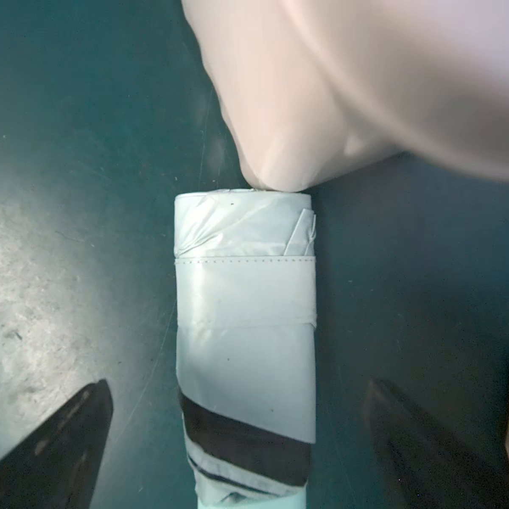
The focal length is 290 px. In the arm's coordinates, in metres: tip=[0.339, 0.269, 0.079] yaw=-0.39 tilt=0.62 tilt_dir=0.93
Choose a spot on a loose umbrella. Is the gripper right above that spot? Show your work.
Loose umbrella: at (245, 309)
Where the gripper would land: (222, 373)
Error right in the picture ≈ 0.011 m
Error up in the picture ≈ 0.026 m
Picture right, in the arm's axes = (cos(yaw), sin(yaw)) = (cos(-0.39), sin(-0.39)) = (0.925, -0.380)
Picture up, in the arm's axes = (-sin(yaw), cos(yaw)) = (0.380, 0.925)
Move = error right × picture right + error up × picture up = 0.011 × (0.925, -0.380) + 0.026 × (0.380, 0.925) = (0.020, 0.020) m
Target = tip + move = (0.339, 0.269) + (0.020, 0.020) = (0.359, 0.289) m
Length of the move = √(0.020² + 0.020²) = 0.028 m
Lined up (within 0.02 m)? 0.028 ≥ 0.02, so no
